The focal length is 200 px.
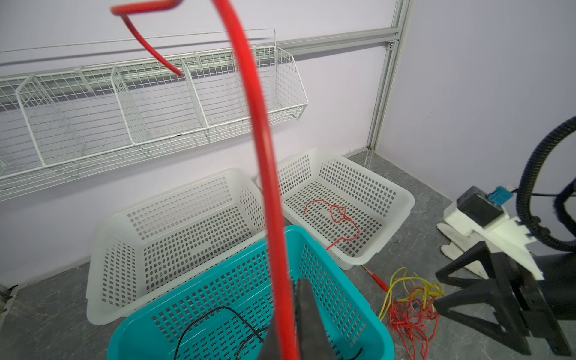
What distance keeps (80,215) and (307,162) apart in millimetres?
612

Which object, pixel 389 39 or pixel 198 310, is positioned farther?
pixel 389 39

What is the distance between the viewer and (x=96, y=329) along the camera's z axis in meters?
0.402

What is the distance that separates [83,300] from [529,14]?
1134 mm

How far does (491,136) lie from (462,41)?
0.252 metres

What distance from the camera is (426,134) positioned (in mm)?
698

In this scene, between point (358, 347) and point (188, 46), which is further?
point (188, 46)

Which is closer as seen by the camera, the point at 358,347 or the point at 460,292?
the point at 460,292

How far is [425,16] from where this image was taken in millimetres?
598

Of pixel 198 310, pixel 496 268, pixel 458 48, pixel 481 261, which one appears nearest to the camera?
pixel 496 268

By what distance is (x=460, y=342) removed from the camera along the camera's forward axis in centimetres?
36.7

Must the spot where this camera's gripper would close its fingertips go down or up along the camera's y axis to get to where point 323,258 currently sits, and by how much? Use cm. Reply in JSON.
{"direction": "down", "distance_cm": 9.4}

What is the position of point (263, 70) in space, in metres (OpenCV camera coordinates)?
(-0.071, -0.253, 0.517)

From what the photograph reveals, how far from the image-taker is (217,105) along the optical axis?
51.5 centimetres

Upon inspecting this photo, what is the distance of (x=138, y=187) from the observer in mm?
522

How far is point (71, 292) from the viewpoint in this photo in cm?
45.8

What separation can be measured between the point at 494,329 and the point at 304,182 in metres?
0.524

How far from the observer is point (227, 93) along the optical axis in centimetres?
51.3

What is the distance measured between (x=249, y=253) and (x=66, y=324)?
15.72 inches

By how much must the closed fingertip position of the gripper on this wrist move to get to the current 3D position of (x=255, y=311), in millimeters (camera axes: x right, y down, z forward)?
(-74, 205, 319)

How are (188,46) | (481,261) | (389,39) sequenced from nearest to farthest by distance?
1. (481,261)
2. (188,46)
3. (389,39)

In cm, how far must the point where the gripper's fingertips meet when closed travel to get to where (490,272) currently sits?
31.4

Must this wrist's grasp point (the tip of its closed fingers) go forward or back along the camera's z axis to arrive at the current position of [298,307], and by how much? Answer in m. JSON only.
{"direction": "back", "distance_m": 0.019}

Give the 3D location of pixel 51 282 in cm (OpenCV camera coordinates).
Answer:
(-56.8, 23.3, 47.7)

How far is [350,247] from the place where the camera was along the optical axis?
512 millimetres

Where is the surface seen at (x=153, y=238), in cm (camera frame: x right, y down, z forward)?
(-37.3, 15.5, 54.4)

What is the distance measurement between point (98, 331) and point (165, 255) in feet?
0.531
